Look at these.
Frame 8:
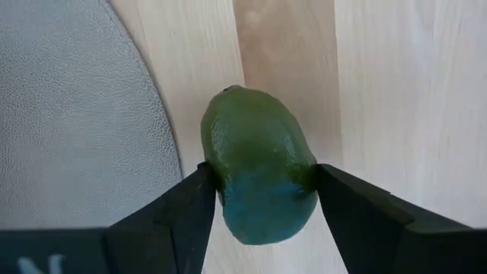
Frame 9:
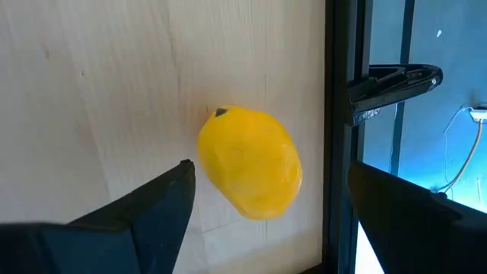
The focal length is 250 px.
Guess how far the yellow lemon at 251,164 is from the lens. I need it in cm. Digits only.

11.2

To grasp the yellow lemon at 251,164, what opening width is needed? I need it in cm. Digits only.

5.8

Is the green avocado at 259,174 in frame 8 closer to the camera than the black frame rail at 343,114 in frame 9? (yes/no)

yes

